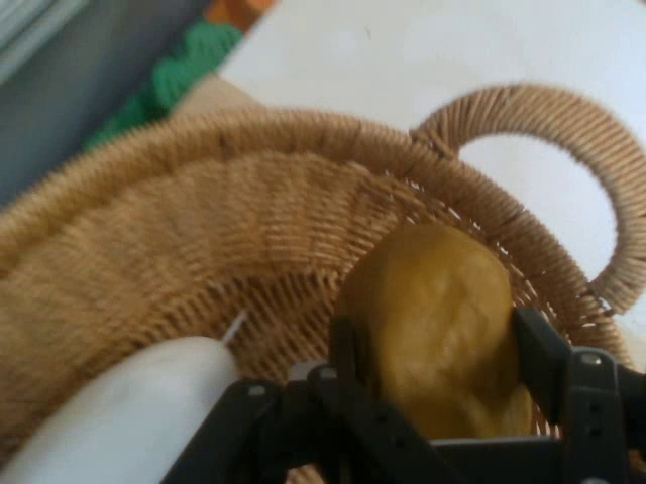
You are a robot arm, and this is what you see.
<question>Locate the basket wall and estimate the distance from the camera (millimetres). Don't guess: give "skip" if it isn't shown.</question>
<answer>(253, 132), 247 mm</answer>
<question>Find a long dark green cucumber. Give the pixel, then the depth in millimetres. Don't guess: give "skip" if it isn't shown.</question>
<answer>skip</answer>
<question>Let me know the depth of the spot at (453, 340). Answer in millimetres. No need to be exact.</question>
<answer>It's roughly 161 mm from the lens.</answer>
<question>What's the range from the camera to the spot at (422, 257)? Answer in millimetres. No need to be exact.</question>
<answer>It's about 175 mm away.</answer>
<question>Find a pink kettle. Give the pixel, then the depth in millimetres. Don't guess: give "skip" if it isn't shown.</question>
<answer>skip</answer>
